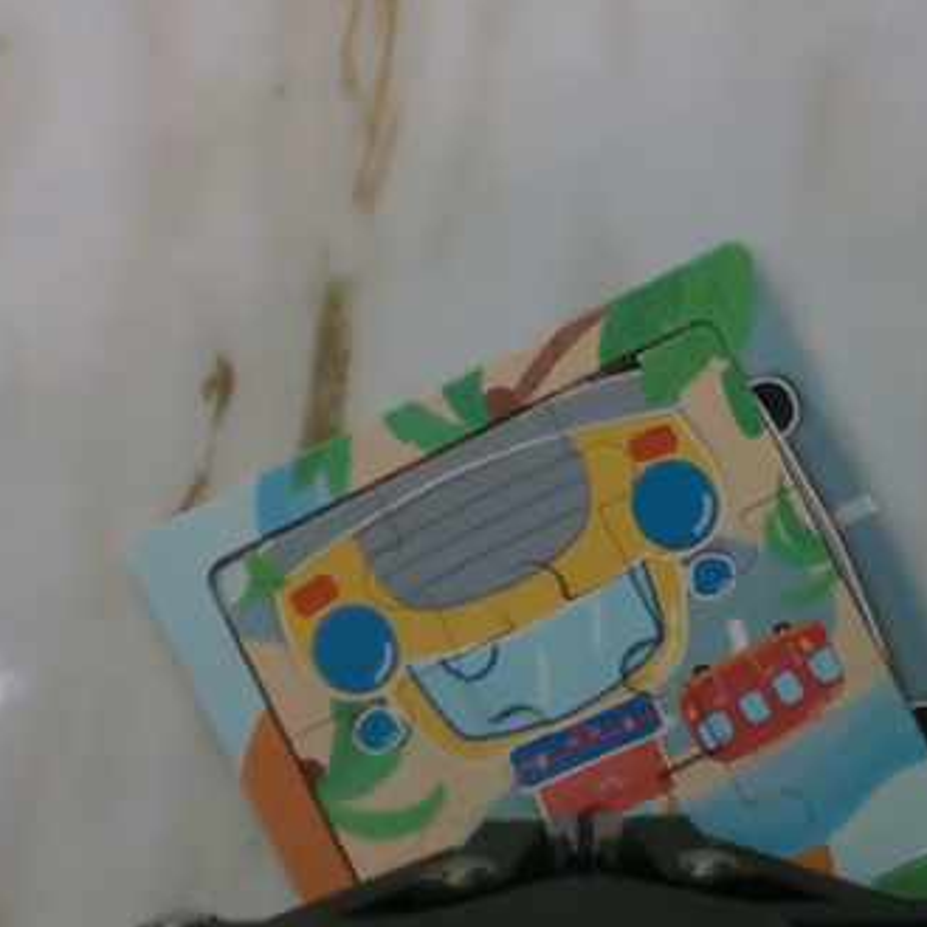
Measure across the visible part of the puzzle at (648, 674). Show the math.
Physical size ≈ 14.3 cm
Edges: (282, 858), (891, 553)
Size in pixels = √((891 − 282)² + (858 − 553)²) = 681 px
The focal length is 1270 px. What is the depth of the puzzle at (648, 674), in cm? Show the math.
Depth = focal length × physical size / size in pixels = 1270 × 14.3 / 681 = 26.7 cm
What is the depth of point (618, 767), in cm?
26.6
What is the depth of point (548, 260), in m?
0.269
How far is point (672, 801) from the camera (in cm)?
26.6
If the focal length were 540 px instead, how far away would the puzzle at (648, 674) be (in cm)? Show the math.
Depth = focal length × physical size / size in pixels = 540 × 14.3 / 681 = 11.3 cm
